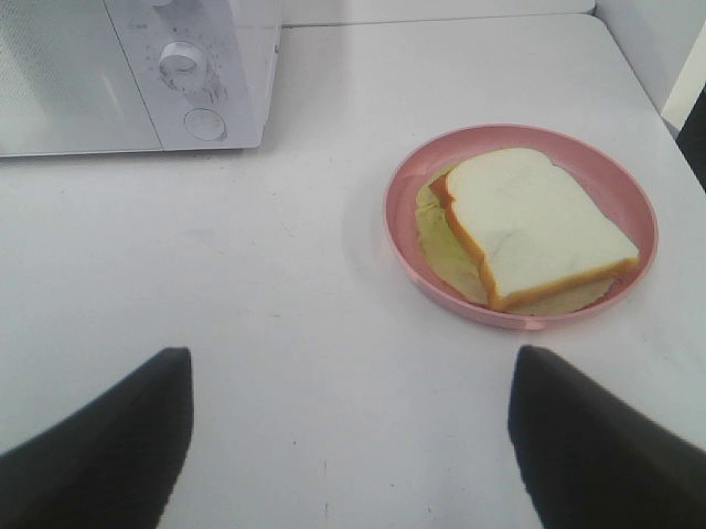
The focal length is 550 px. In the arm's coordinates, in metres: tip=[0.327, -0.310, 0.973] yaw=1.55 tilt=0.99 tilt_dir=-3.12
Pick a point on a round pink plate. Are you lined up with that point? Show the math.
Round pink plate: pixel (410, 189)
Going straight down, the gripper lands: below the picture
Gap right in the picture ≈ 0.043 m
Gap up in the picture ≈ 0.273 m
Picture right, in the arm's axes = (cos(yaw), sin(yaw)) = (cos(1.55), sin(1.55)) = (0.021, 1.000)
Picture up, in the arm's axes = (-sin(yaw), cos(yaw)) = (-1.000, 0.021)
Move = gap right × picture right + gap up × picture up = 0.043 × (0.021, 1.000) + 0.273 × (-1.000, 0.021) = (-0.272, 0.049) m
Goal = tip + move = (0.327, -0.310) + (-0.272, 0.049) = (0.055, -0.261) m
Length of the move = √((-0.272)² + 0.049²) = 0.276 m
Lined up (within 0.02 m)? 0.276 ≥ 0.02, so no
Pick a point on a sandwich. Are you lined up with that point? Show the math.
Sandwich: pixel (535, 225)
Going straight down, the gripper lands: below the picture
Gap right in the picture ≈ 0.125 m
Gap up in the picture ≈ 0.197 m
Picture right, in the arm's axes = (cos(yaw), sin(yaw)) = (cos(1.55), sin(1.55)) = (0.021, 1.000)
Picture up, in the arm's axes = (-sin(yaw), cos(yaw)) = (-1.000, 0.021)
Move = gap right × picture right + gap up × picture up = 0.125 × (0.021, 1.000) + 0.197 × (-1.000, 0.021) = (-0.194, 0.129) m
Goal = tip + move = (0.327, -0.310) + (-0.194, 0.129) = (0.133, -0.181) m
Length of the move = √((-0.194)² + 0.129²) = 0.233 m
Lined up (within 0.02 m)? 0.233 ≥ 0.02, so no
